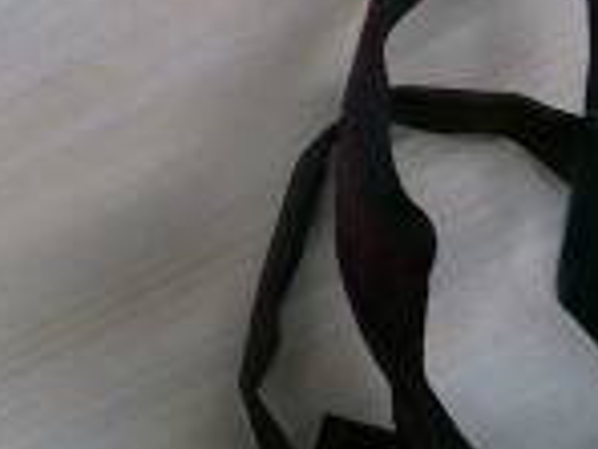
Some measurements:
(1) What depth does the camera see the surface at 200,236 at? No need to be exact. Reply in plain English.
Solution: The distance between the lens and the surface at 200,236 is 14cm.
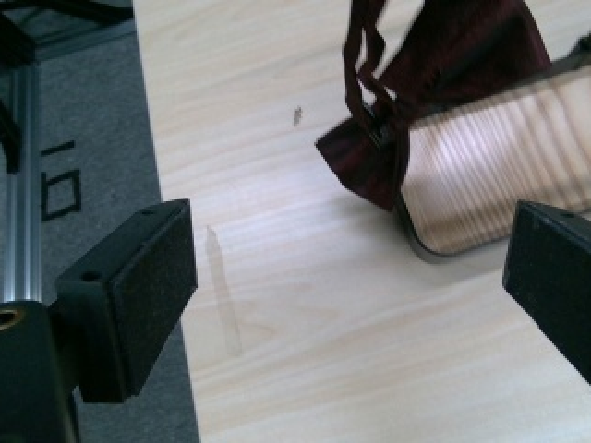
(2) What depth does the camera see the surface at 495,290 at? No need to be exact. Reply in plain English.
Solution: The distance between the lens and the surface at 495,290 is 24cm.
